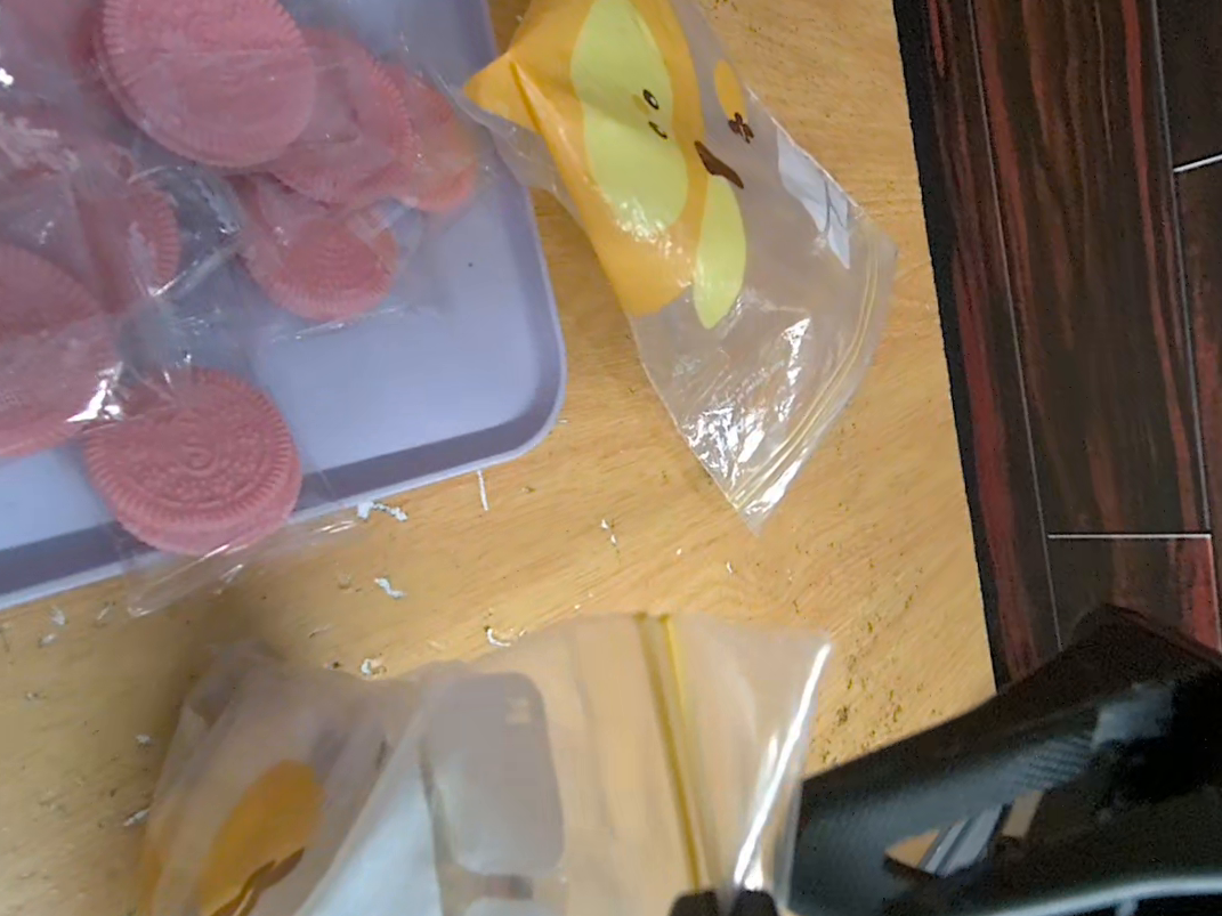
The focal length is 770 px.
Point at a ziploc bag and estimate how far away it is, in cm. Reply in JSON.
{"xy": [745, 262], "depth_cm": 28.4}
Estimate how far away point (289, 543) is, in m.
0.224
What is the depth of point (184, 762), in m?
0.196
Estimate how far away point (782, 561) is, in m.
0.404
